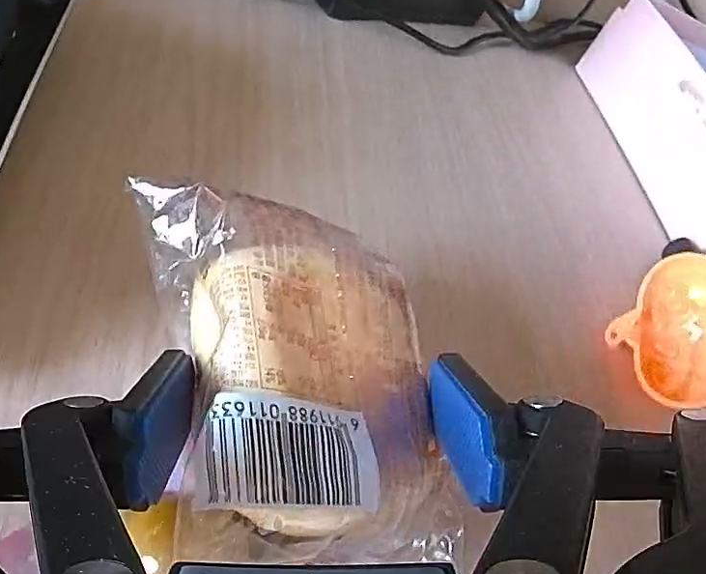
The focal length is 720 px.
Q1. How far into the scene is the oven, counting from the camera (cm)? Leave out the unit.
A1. Not in the image

Q2. At which pixel can you see the pink box, and how far away, in cm?
A2. x=693, y=128, 31.9 cm

